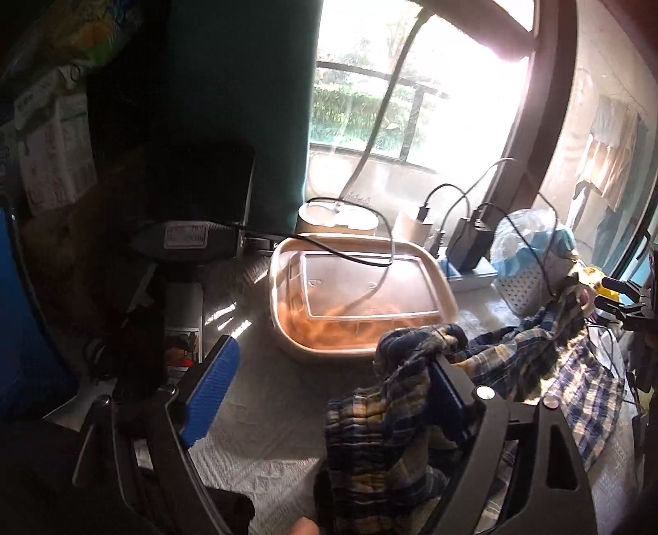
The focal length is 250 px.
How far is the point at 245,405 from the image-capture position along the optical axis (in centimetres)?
17.4

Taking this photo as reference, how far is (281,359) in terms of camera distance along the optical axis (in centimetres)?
21.3

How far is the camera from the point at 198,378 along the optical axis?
0.254ft

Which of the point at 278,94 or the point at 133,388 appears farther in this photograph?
the point at 278,94

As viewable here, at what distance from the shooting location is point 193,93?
0.488 ft

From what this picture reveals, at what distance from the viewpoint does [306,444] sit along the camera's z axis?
0.16 metres

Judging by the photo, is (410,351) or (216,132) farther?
(216,132)

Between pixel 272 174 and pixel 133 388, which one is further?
pixel 272 174

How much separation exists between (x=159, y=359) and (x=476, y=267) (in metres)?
0.39

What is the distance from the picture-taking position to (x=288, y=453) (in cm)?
15.2

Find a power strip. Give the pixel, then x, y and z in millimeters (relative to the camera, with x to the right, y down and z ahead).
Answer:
(473,271), at (215, -1, 325)

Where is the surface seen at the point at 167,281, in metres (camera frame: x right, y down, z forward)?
(-0.114, 0.007, 0.156)

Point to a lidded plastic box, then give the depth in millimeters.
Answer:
(362, 288), 207 millimeters

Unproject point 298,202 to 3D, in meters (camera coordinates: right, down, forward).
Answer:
(-0.031, -0.078, 0.273)

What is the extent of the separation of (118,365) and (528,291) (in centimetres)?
49.0

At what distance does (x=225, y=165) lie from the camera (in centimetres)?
19.1

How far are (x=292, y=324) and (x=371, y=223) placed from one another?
0.478 ft

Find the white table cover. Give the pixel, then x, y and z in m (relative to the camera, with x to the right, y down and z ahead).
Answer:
(263,452), at (-0.047, 0.134, 0.148)

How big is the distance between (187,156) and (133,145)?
58mm

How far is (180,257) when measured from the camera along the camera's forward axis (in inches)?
5.82

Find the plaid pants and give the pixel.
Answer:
(411, 411)
